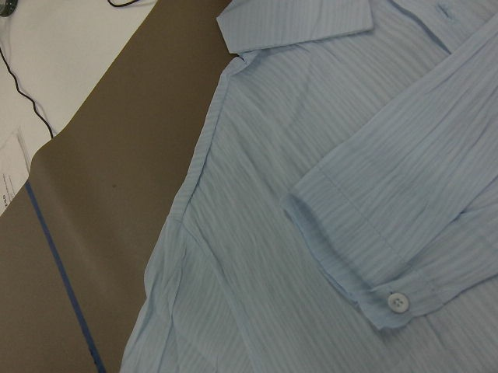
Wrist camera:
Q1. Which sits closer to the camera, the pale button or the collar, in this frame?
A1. the pale button

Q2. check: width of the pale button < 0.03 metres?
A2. yes

